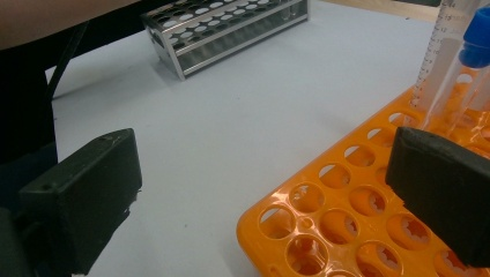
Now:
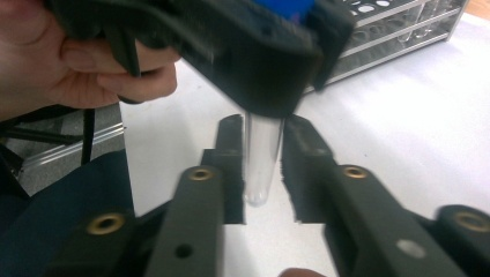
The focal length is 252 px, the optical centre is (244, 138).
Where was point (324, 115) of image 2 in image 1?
[213, 80]
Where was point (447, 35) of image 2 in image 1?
[307, 15]
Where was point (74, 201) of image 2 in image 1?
[11, 185]
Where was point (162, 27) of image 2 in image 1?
moved
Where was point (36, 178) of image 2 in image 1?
out of view
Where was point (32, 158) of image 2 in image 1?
out of view
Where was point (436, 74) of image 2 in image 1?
[297, 41]
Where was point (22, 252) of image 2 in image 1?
out of view
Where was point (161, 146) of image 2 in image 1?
[84, 124]
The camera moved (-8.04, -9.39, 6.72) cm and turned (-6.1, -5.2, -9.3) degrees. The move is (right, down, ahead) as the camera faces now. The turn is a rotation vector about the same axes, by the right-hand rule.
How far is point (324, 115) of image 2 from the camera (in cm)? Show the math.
In image 1: (213, 80)
Lens distortion: small
With the camera's turn undone = (213, 80) rotated by (6.1, 5.2, 9.3) degrees = (248, 49)
Disparity in x = 248 - 324 = -76 px
Pixels from centre = 248 - 244 = 4 px
Depth = (focal length · move right - pixels from centre · move ahead) / disparity = (252 · (-8.04) - 4 · 6.72) / (-76) = (-2026.08 - 26.88) / (-76) = -2052.96 / (-76) = 27.0 cm
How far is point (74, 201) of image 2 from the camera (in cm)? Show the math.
In image 1: (11, 185)
Lens distortion: small
With the camera's turn undone = (11, 185) rotated by (6.1, 5.2, 9.3) degrees = (49, 122)
Disparity in y = 122 - 201 = -79 px
Pixels from centre = 122 - 138 = -16 px
Depth = (focal length · move down - pixels from centre · move ahead) / disparity = (252 · (-9.39) - (-16) · 6.72) / (-79) = (-2366.28 - (-107.52)) / (-79) = -2258.76 / (-79) = 28.6 cm
